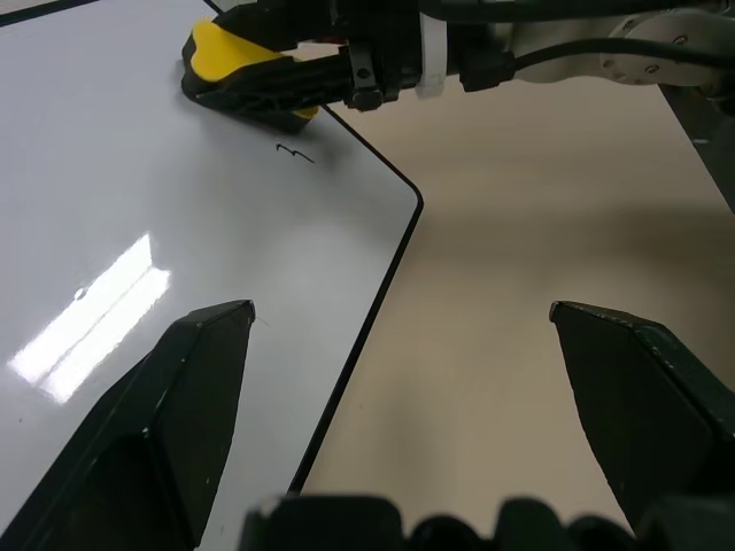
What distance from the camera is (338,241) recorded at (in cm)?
22.7

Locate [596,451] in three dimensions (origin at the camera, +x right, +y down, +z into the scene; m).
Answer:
(0.043, 0.032, 0.084)

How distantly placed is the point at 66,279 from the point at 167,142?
76mm

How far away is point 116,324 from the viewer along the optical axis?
0.152m

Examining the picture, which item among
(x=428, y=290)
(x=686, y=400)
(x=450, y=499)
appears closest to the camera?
(x=686, y=400)

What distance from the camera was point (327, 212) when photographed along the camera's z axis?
232mm

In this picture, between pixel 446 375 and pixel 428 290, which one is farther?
pixel 428 290

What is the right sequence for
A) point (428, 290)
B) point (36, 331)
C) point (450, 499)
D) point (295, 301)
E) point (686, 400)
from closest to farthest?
point (686, 400) < point (36, 331) < point (450, 499) < point (295, 301) < point (428, 290)

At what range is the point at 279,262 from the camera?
201 millimetres

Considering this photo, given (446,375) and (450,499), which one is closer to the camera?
(450,499)

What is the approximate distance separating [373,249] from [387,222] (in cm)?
2.4

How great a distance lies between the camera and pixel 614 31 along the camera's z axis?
0.631 feet

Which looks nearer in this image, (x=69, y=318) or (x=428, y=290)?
(x=69, y=318)

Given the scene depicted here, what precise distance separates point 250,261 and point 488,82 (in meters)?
0.133

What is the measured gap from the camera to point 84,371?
14.1cm

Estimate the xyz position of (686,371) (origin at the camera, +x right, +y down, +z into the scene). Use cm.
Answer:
(4.7, 1.4, 6.6)

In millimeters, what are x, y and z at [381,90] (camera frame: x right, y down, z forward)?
(7, -85, 204)

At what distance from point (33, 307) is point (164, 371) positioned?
0.105 m

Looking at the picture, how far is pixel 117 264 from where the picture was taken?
160 millimetres

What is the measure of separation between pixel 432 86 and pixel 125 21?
153 mm

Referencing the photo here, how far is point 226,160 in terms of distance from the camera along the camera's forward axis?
0.684ft

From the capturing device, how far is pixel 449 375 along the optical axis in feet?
0.667

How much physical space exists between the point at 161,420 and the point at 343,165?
8.34 inches
